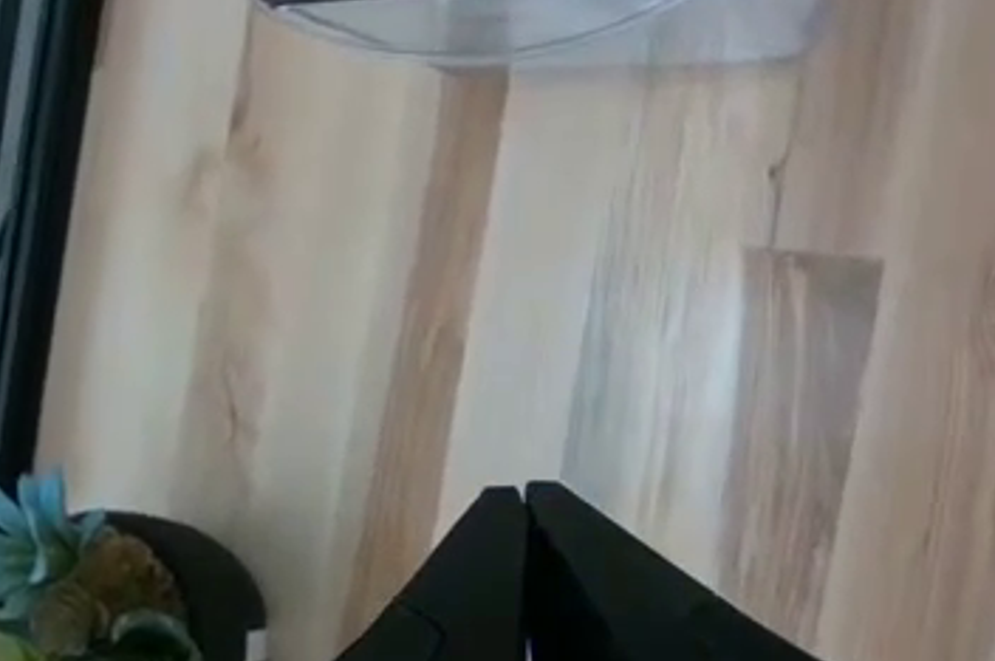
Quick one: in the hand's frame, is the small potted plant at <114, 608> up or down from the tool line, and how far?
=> Down 11.7 centimetres.
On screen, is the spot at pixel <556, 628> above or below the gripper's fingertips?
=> Below.
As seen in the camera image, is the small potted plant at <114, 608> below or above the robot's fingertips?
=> Below.
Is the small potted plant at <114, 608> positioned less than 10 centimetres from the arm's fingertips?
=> Nope.
